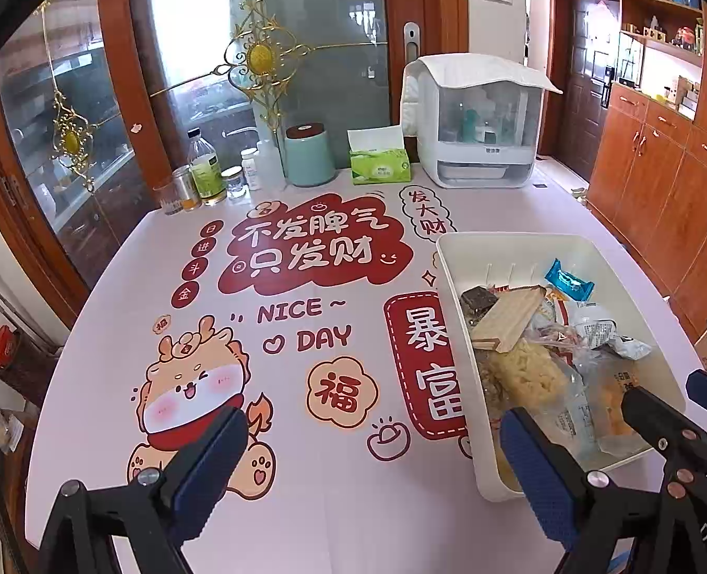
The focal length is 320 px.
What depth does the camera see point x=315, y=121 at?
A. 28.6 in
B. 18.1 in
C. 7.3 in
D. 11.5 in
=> A
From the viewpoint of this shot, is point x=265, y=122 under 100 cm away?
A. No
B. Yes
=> B
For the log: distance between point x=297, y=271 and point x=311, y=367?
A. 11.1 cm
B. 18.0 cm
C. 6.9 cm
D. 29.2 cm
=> B
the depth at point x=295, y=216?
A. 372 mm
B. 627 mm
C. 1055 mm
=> B
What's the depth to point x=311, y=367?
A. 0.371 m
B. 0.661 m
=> A
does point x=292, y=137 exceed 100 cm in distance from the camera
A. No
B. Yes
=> A
